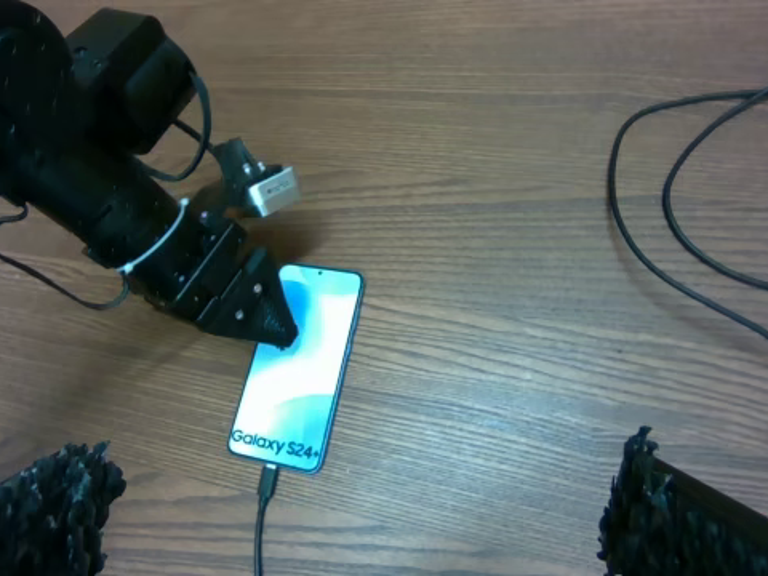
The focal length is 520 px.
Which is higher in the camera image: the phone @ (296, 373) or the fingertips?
the phone @ (296, 373)

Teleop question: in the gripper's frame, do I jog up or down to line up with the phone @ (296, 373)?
down

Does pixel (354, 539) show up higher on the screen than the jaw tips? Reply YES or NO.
NO

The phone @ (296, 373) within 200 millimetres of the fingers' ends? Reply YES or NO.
NO

